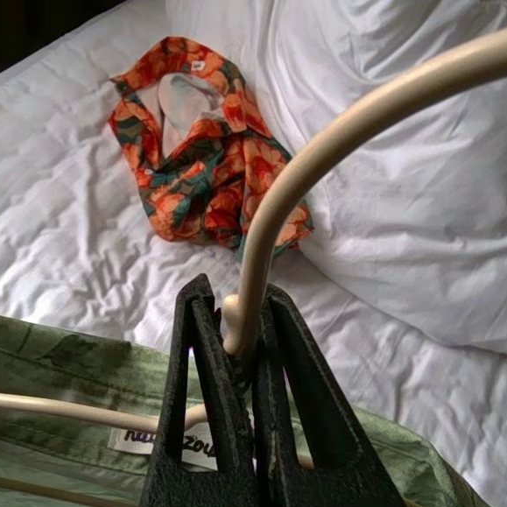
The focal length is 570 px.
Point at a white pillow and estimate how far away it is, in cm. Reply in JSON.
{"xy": [471, 201], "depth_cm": 76.3}
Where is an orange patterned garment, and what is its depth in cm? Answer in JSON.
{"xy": [205, 148], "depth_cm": 82.2}
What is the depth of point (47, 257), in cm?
78.1
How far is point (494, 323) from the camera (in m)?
0.823
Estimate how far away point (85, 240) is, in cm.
81.3
